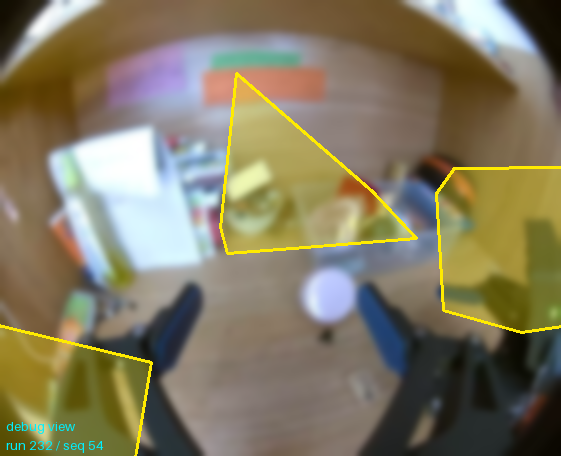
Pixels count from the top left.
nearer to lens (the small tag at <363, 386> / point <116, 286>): The small tag at <363, 386>
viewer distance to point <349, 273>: 11 inches
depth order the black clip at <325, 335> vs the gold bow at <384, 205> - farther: The gold bow
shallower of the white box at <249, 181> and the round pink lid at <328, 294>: The round pink lid
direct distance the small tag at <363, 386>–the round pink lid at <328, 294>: 4 inches
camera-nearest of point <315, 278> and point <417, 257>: Point <315, 278>
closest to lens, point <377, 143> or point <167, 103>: Point <167, 103>
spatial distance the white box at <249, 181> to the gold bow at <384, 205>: 8 inches
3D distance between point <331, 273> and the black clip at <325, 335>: 3 inches
